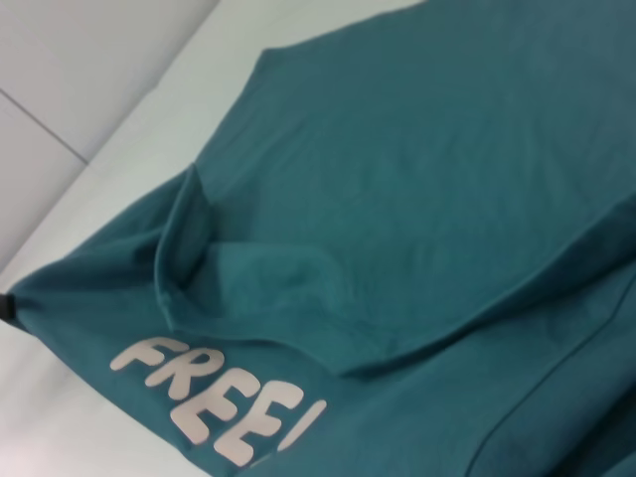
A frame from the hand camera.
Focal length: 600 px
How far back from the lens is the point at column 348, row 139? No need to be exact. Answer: 48cm
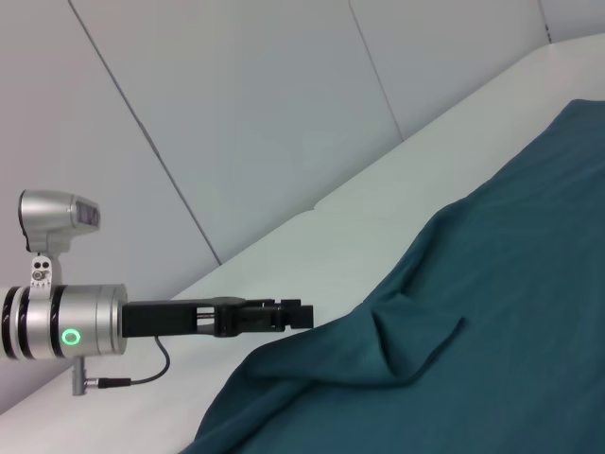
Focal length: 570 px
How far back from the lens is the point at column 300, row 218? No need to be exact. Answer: 87cm
